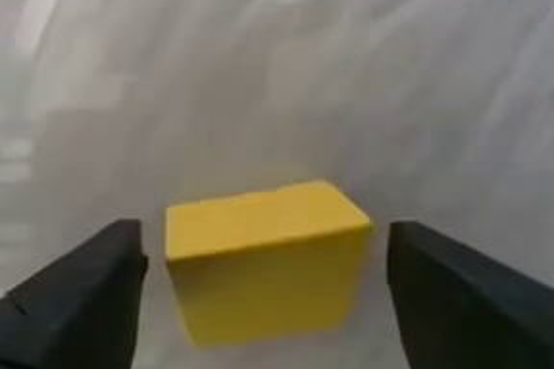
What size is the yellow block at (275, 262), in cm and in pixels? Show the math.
True span ~ 3.1 cm
Edges: (172, 280), (365, 247)
Apparent span = sqrt((365 - 172)**2 + (280 - 247)**2) = 196 px
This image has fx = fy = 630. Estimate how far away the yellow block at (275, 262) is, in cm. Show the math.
Depth = focal length * true span / apparent span = 630 * 3.1 / 196 = 10.0 cm
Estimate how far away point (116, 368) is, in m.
0.089
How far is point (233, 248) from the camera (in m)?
0.096
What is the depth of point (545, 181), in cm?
11.4
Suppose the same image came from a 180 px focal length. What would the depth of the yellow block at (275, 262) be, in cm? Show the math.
Depth = focal length * true span / apparent span = 180 * 3.1 / 196 = 2.8 cm
